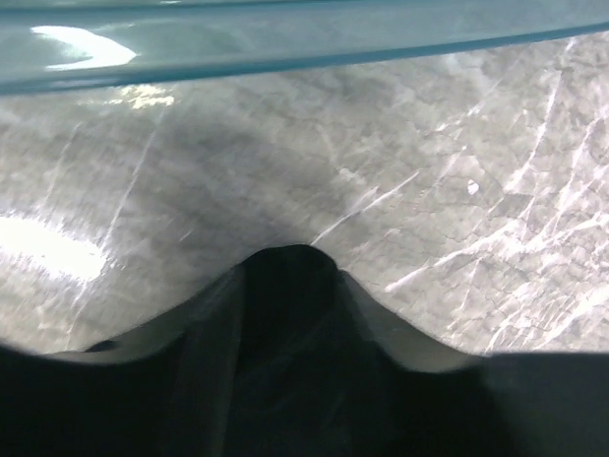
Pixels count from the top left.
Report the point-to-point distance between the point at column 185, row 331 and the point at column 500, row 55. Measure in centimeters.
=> Close to 18.3 cm.
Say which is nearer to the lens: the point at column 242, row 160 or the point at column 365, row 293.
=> That's the point at column 365, row 293.
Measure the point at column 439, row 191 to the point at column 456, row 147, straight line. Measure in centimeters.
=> 2.2 cm
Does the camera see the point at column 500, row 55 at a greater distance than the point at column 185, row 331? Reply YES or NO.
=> YES
